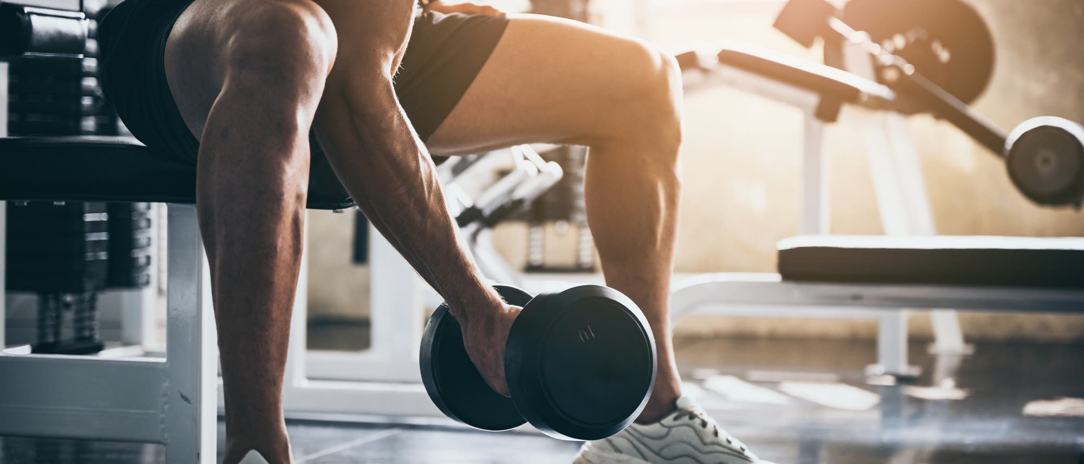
i need the depth for the black dumbbell at (548, 365)
No need to be exact.
Approx. 1.5 meters
